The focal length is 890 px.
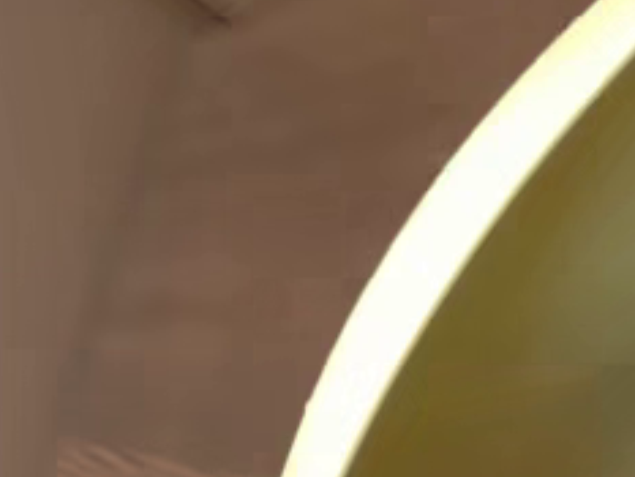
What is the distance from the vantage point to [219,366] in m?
0.586

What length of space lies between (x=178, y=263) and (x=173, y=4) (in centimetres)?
24.3

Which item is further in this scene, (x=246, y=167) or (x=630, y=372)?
(x=246, y=167)

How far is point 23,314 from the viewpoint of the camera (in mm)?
678

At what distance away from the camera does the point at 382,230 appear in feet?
1.734

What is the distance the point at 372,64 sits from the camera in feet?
1.986

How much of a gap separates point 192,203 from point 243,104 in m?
0.086

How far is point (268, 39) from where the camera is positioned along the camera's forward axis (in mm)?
717

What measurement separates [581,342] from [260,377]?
0.442 m

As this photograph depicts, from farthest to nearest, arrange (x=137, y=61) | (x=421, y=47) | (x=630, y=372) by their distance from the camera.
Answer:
(x=137, y=61)
(x=421, y=47)
(x=630, y=372)

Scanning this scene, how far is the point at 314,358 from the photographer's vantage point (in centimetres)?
52.2

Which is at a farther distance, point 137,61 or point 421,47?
point 137,61

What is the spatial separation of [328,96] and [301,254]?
12.1 centimetres

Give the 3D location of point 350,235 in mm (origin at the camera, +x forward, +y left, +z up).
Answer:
(548, -19, 1)

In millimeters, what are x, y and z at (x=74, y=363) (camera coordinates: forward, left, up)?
(706, 199, -102)

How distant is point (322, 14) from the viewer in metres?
0.672

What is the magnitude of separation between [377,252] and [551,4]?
0.541 feet

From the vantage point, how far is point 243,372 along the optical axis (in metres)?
0.564

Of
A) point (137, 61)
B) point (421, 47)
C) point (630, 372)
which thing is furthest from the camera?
point (137, 61)

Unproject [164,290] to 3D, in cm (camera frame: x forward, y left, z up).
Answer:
(67.3, 11.8, -4.0)

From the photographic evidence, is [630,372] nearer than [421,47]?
Yes

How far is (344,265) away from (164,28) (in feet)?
1.151

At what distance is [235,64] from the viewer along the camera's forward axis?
73.7 cm
